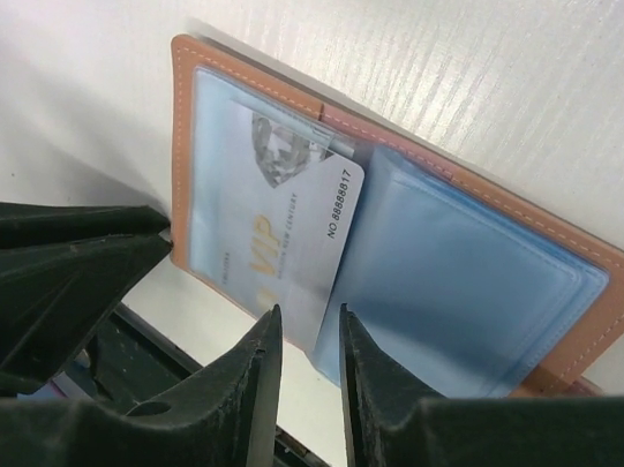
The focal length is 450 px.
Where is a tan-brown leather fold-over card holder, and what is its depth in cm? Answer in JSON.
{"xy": [495, 299], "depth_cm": 12.7}
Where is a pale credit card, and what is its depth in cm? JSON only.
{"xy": [291, 191], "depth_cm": 15.0}
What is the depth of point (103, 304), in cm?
20.0
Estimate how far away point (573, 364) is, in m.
0.126
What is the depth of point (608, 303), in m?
0.113
